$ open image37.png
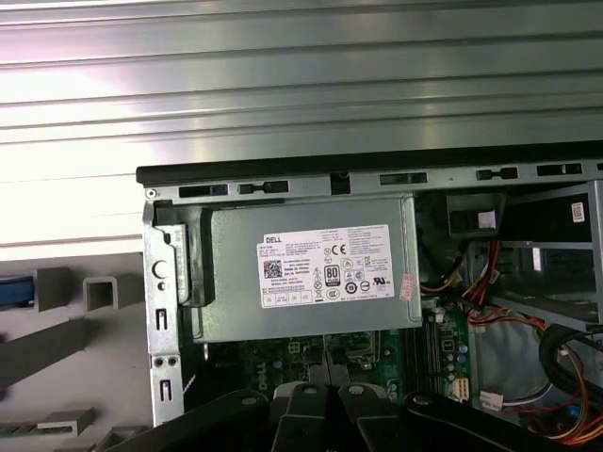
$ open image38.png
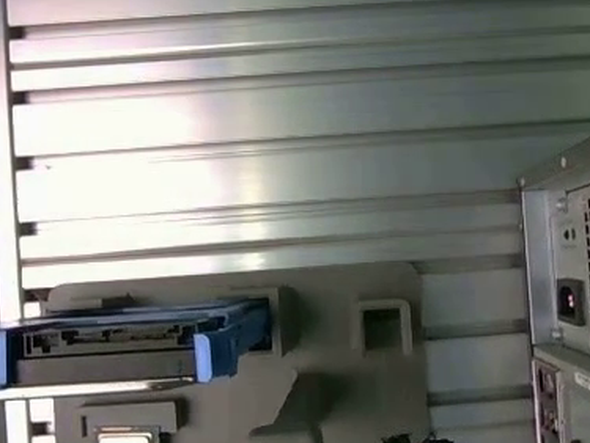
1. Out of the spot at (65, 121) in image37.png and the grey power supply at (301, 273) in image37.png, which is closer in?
The grey power supply at (301, 273) in image37.png is nearer the lens.
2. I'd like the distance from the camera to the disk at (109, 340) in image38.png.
The camera is 8.8 in from the disk at (109, 340) in image38.png.
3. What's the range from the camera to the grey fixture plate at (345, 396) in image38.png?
14.1 in from the camera.
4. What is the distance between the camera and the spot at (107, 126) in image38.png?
Looks like 15.3 in.
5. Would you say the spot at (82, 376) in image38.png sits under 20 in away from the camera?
Yes.
